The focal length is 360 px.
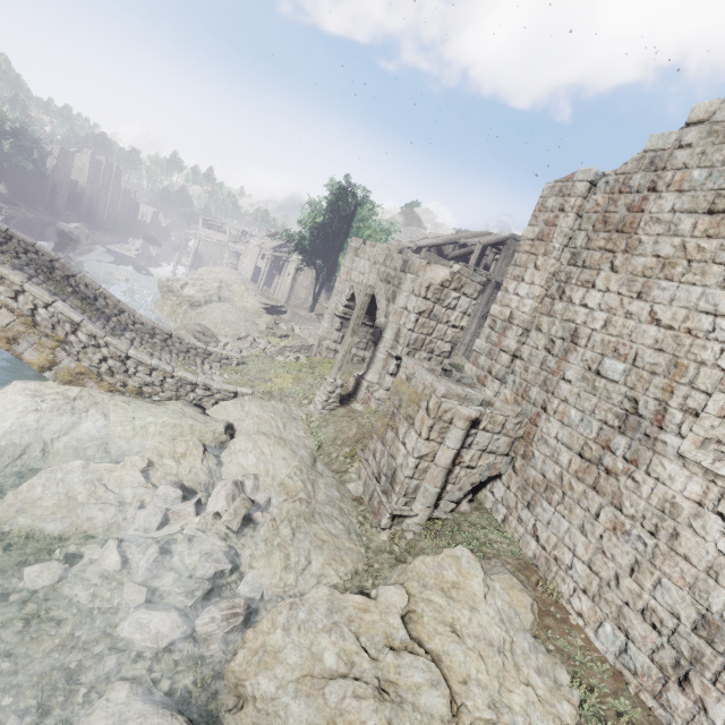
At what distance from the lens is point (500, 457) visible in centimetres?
885

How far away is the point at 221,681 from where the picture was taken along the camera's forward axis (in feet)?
17.6

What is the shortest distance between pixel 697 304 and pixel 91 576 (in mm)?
11763

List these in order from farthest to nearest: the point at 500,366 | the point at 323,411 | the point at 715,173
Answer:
the point at 323,411 > the point at 500,366 > the point at 715,173

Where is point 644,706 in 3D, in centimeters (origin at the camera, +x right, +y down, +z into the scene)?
(437, 534, 563)

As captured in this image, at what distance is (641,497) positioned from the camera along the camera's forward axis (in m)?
6.41

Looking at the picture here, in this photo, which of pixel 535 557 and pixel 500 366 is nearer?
pixel 535 557

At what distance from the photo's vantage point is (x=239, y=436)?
10781 mm

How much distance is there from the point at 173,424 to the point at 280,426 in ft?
10.2

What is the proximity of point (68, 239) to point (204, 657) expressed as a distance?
50074 mm

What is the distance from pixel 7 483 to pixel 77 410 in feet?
7.72

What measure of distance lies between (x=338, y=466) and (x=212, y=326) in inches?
541

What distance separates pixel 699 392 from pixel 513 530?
4.63 meters

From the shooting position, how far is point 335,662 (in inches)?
176

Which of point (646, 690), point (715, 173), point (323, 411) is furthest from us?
point (323, 411)

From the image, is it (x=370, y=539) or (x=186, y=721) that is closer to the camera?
(x=186, y=721)

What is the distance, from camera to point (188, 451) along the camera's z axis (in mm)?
9539

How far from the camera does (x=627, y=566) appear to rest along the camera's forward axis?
6.31 meters

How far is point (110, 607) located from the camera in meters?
6.12

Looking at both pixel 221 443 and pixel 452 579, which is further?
pixel 221 443

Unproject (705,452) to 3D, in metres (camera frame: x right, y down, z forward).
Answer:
(5.57, 1.46, 5.89)

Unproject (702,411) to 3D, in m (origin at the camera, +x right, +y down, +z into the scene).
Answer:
(5.57, 0.81, 5.93)

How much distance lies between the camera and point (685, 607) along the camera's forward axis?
5.55 meters
